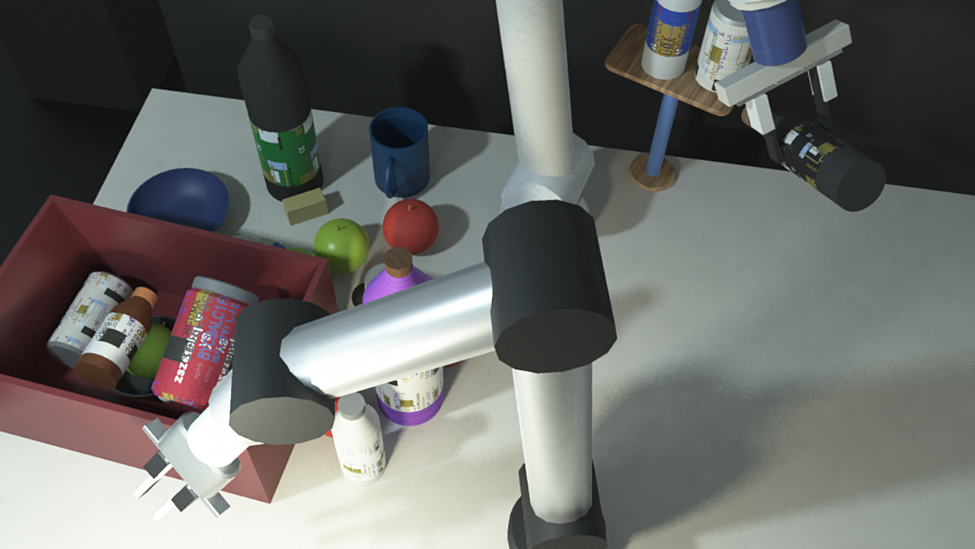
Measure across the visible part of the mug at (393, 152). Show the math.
Actual span ~ 8.3 cm
Edge pixels: (372, 153), (428, 151)
Span in the image = sqrt((428 - 372)**2 + (153 - 151)**2) = 56 px
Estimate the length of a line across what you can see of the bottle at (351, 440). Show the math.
Actual span ~ 5.3 cm
Edge pixels: (335, 443), (381, 435)
Span in the image = sqrt((381 - 335)**2 + (443 - 435)**2) = 47 px
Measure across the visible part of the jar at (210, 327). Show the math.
Actual span ~ 14.4 cm
Edge pixels: (182, 402), (227, 283)
Span in the image = sqrt((227 - 182)**2 + (402 - 283)**2) = 127 px
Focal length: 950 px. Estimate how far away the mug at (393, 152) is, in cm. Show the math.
Depth = focal length * actual span / span in the image = 950 * 8.3 / 56 = 140.8 cm
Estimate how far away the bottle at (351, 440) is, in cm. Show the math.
Depth = focal length * actual span / span in the image = 950 * 5.3 / 47 = 107.1 cm
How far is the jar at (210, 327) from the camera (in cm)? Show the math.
Depth = focal length * actual span / span in the image = 950 * 14.4 / 127 = 107.7 cm
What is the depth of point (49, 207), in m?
1.221
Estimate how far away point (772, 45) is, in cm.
101.9
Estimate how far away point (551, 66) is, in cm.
115.3
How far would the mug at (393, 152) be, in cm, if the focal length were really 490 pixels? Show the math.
Depth = focal length * actual span / span in the image = 490 * 8.3 / 56 = 72.6 cm
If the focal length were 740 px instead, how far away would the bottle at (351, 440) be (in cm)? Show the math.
Depth = focal length * actual span / span in the image = 740 * 5.3 / 47 = 83.4 cm
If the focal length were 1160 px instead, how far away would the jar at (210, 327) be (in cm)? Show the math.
Depth = focal length * actual span / span in the image = 1160 * 14.4 / 127 = 131.5 cm
